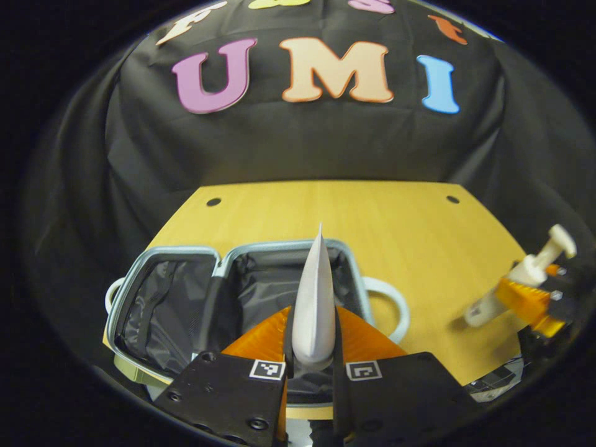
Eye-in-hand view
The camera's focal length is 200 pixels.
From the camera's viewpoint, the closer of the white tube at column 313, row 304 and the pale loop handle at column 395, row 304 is the white tube.
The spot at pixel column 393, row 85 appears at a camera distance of 421 mm.
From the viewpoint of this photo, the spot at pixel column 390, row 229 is 460 mm away.
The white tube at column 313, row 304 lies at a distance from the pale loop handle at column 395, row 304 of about 271 mm.
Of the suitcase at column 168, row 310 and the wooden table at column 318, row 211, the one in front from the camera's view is the suitcase.
